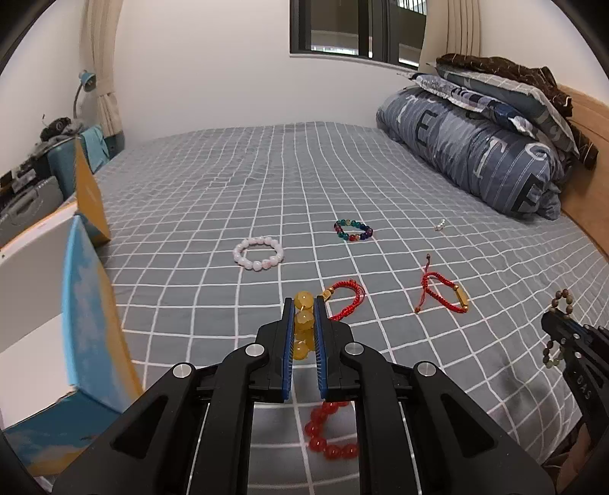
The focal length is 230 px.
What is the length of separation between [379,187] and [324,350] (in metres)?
0.576

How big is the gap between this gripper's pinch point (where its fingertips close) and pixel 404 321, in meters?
0.160

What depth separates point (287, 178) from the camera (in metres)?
0.618

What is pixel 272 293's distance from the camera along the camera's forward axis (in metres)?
0.267

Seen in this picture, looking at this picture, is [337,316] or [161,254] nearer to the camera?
[337,316]

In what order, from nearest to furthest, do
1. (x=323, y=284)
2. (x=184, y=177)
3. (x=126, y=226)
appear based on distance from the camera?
(x=323, y=284)
(x=126, y=226)
(x=184, y=177)

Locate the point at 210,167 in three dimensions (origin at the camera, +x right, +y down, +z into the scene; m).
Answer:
(-0.311, -0.277, 0.711)

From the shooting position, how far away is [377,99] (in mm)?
997

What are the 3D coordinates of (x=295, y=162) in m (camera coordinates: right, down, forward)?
(-0.022, -0.292, 0.741)

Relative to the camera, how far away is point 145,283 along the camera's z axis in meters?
0.265

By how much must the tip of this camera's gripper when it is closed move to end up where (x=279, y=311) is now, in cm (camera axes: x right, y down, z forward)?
(-2.5, 3.1, 11.4)

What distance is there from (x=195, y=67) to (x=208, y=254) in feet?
3.598

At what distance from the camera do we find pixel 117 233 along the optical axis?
1.253 feet

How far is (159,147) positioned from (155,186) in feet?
1.516

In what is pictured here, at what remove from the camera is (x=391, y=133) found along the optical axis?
1.019 m

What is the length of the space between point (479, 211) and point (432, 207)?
16.6cm

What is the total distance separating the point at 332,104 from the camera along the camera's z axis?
1.010 metres

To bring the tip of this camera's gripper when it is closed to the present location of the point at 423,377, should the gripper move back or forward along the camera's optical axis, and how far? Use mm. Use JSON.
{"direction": "back", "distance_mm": 73}

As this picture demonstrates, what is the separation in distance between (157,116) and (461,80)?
142.9 centimetres

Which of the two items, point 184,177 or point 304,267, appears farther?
point 184,177

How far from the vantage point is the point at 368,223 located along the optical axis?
0.416 meters

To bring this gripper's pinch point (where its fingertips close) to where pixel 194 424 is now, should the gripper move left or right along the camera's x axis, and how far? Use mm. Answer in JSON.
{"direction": "left", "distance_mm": 32}

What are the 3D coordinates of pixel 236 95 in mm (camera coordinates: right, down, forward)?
(-324, -759, 935)

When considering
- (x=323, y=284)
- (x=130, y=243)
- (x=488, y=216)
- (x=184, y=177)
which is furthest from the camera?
(x=184, y=177)

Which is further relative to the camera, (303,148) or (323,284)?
(303,148)

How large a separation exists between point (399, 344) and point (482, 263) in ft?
0.785

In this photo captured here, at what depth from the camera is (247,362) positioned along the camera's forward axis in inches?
2.65
